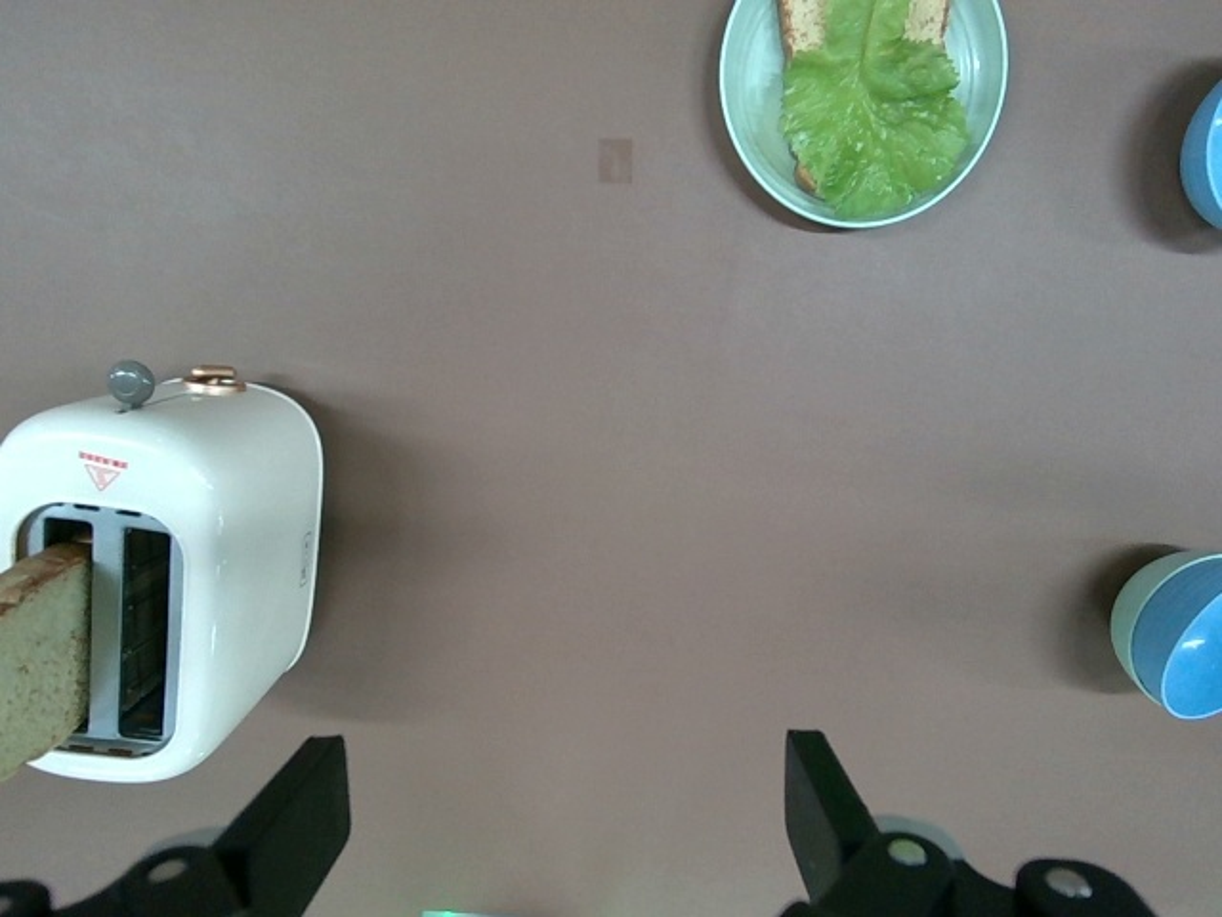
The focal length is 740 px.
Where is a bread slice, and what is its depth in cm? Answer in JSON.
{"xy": [44, 650], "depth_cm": 38.9}
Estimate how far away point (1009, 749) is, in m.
0.64
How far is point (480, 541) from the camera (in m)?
0.58
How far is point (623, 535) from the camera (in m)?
0.58
